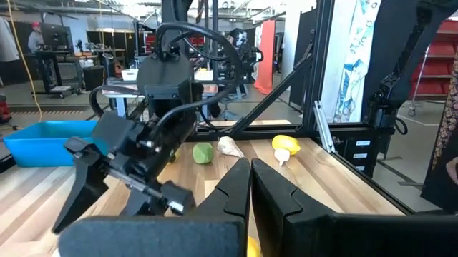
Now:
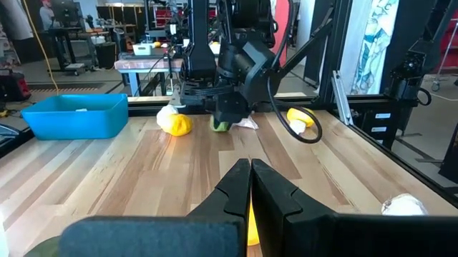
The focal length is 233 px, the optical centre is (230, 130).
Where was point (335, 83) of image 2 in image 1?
[317, 113]
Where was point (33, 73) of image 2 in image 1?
[16, 95]
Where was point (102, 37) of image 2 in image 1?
[91, 61]
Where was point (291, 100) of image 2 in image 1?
[276, 128]
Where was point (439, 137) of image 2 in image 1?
[418, 160]
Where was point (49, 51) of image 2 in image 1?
[35, 74]
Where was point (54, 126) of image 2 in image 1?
[35, 155]
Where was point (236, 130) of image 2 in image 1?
[222, 158]
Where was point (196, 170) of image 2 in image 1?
hidden
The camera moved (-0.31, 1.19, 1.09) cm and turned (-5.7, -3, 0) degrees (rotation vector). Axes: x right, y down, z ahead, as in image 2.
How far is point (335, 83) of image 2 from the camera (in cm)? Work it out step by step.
Same point in image 1: (317, 113)
Lens distortion: small
Corrected for the turn = (317, 113) rotated by (5.7, 3, 0) degrees = (332, 89)
Shift in y = 89 - 83 = 6 px, too small to triangulate
Depth ≈ 59.4 cm
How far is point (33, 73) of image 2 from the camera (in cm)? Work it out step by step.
Same point in image 1: (16, 95)
Lens distortion: small
Corrected for the turn = (16, 95) rotated by (5.7, 3, 0) degrees = (34, 73)
Shift in x = 34 - 33 = 1 px, too small to triangulate
Depth ≈ 385.6 cm
